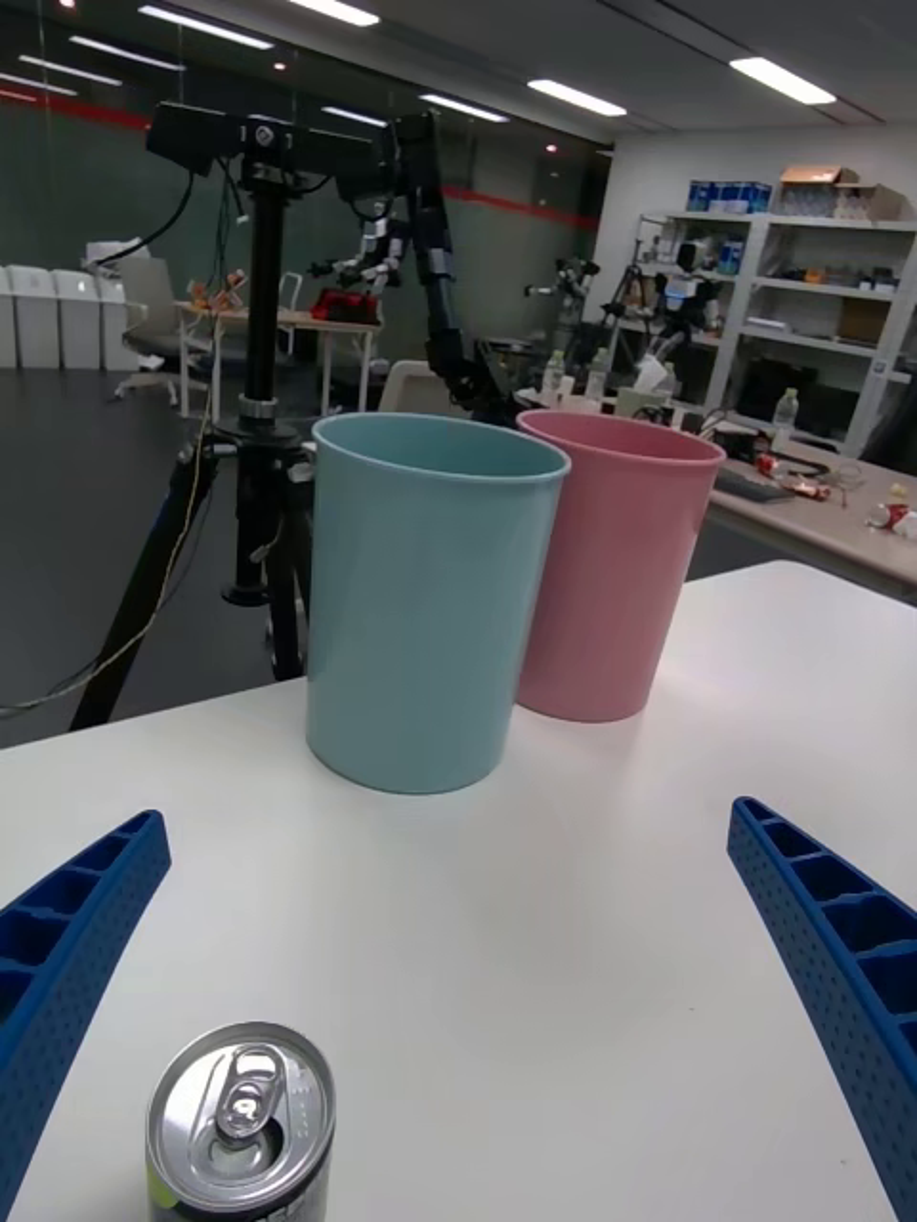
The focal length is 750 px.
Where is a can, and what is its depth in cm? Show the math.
Location: (243, 1144)
Opposite edges: (148, 1122), (335, 1122)
Size in the image = 335 − 148 = 187 px
Actual size ≈ 5.2 cm
Distance = focal length × actual size ÷ size in the image = 750 × 5.2 ÷ 187 = 20.9 cm
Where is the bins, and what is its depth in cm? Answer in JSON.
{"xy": [436, 598], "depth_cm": 43.7}
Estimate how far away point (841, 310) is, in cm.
659.4
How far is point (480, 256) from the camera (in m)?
7.290
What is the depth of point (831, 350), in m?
6.718
